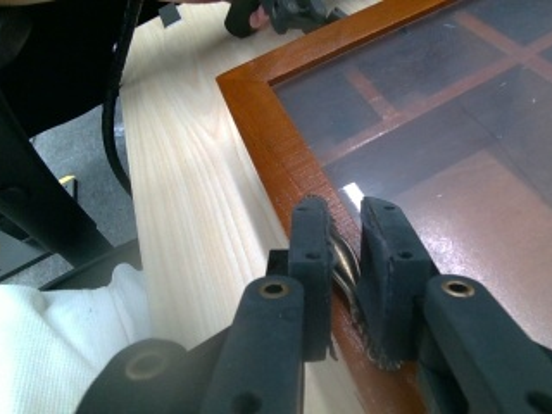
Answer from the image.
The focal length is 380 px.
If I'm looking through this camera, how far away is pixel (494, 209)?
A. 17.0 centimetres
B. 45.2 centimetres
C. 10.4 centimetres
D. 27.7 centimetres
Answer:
A
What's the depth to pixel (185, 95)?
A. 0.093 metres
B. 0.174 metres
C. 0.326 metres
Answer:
C
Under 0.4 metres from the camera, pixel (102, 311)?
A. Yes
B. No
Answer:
A
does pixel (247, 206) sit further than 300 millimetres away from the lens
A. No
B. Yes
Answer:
A
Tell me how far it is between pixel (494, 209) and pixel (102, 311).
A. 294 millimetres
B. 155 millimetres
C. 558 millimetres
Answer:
A
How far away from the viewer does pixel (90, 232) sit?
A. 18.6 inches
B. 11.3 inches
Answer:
A
